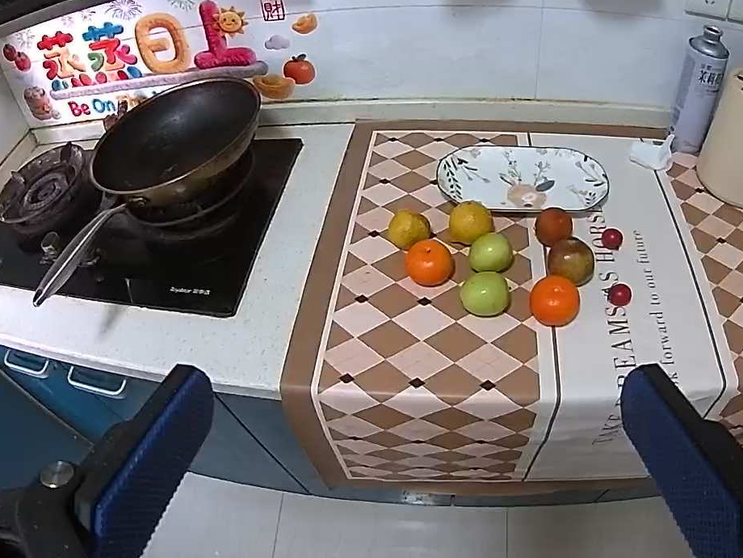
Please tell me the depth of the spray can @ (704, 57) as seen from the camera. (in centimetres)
71.9 centimetres
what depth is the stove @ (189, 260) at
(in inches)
28.1 inches
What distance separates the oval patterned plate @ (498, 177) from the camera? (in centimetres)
81.3 centimetres
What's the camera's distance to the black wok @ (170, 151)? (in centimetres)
81.4 centimetres
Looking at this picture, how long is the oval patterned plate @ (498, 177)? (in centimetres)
28.4 centimetres
